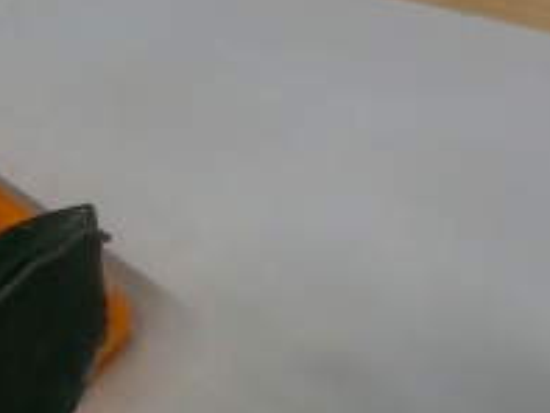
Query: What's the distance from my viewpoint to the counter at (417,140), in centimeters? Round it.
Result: Approximately 31 cm.
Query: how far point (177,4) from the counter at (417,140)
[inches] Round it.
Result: Roughly 9 in in a straight line.
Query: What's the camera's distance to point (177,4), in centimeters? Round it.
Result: Point (177,4) sits about 45 cm away.
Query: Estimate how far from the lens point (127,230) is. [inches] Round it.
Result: 12 in, roughly.
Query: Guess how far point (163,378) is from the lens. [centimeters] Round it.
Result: 25 cm.
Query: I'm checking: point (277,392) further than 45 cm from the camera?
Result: No.
